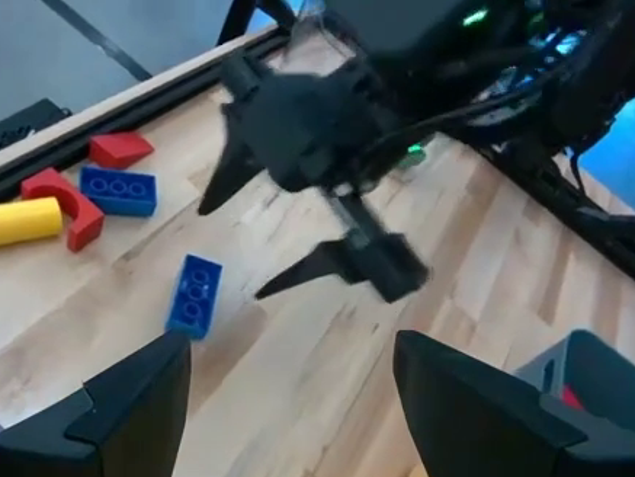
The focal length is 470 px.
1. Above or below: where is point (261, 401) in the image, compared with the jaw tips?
Below
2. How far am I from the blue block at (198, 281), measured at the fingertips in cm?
28.0 centimeters
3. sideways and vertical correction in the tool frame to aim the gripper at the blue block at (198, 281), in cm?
Left 5.3 centimeters, down 8.9 centimeters
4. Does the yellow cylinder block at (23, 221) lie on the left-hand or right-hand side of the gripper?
Left
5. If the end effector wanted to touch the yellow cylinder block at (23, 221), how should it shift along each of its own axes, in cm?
Left 18.0 centimeters, down 3.4 centimeters, forward 24.2 centimeters
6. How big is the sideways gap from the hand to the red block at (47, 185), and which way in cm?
Left 17.0 centimeters
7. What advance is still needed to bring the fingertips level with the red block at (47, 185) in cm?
26.8 centimeters
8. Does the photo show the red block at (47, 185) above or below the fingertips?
Above
